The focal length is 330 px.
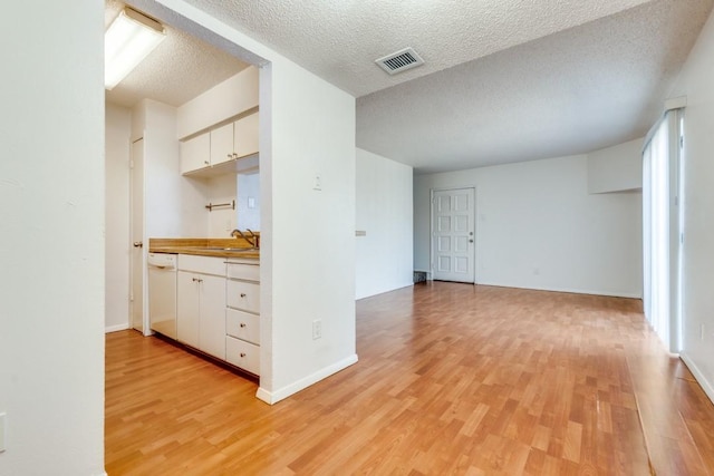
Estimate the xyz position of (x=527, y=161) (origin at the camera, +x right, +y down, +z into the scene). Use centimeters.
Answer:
(312, -141, 596)

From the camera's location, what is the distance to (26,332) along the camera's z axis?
1113 millimetres

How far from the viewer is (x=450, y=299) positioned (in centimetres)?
506

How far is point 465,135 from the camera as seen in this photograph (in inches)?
173

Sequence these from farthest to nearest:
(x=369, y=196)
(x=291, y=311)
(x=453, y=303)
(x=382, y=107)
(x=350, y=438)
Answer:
1. (x=369, y=196)
2. (x=453, y=303)
3. (x=382, y=107)
4. (x=291, y=311)
5. (x=350, y=438)

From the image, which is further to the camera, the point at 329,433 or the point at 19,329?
the point at 329,433

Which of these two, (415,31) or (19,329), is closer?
(19,329)

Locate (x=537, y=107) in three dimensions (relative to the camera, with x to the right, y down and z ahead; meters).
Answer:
(1.88, -1.36, 3.40)

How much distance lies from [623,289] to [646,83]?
11.8ft

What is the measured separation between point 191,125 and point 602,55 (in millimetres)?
3605

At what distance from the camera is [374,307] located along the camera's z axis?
181 inches

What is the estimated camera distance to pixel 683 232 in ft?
8.20

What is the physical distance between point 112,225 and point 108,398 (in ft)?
6.82

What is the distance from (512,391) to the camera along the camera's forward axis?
2.08m

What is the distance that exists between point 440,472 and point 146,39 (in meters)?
3.03

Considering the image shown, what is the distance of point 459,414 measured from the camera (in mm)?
1824

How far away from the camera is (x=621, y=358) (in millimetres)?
2646

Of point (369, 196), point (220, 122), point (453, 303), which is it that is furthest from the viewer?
point (369, 196)

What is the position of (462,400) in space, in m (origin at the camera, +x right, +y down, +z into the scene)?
(0.64, 0.99, 1.97)

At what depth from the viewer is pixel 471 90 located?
3014 mm

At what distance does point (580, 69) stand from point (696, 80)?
0.71 metres

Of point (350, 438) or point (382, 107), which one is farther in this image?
point (382, 107)

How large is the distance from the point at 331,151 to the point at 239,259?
103 centimetres
